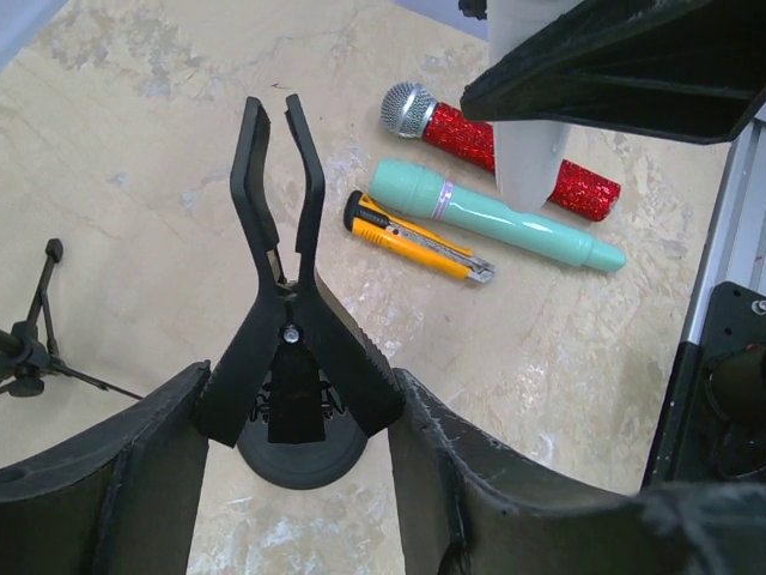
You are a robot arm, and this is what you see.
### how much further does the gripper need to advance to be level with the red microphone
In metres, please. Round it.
0.35 m.

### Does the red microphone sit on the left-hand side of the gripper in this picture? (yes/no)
No.

